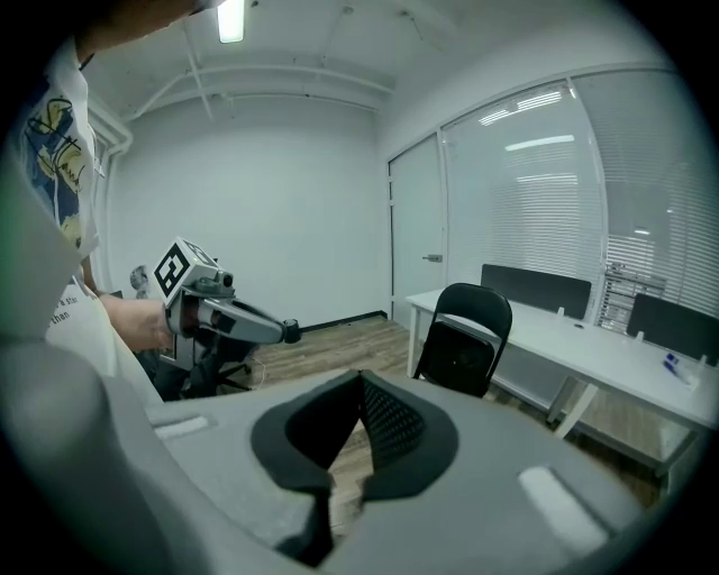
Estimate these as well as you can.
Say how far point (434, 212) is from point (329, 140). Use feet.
Best guess: 5.9 ft.
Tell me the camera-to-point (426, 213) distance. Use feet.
Depth: 5.6 ft.
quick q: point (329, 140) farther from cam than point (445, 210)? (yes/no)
yes
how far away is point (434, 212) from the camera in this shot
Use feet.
The depth is 5.2 ft.
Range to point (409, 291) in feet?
Close to 7.0 ft.
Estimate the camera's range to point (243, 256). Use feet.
About 5.9 ft from the camera.
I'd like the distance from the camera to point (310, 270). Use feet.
Estimated at 7.0 ft.
